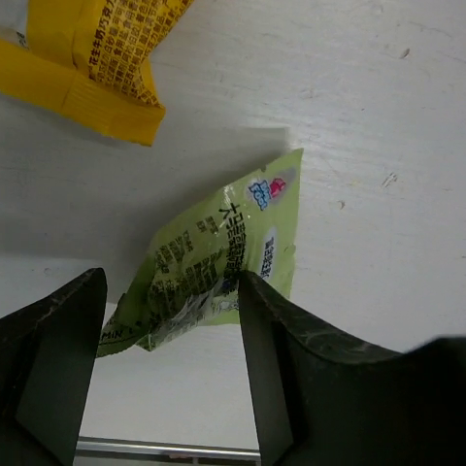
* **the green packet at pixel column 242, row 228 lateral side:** right
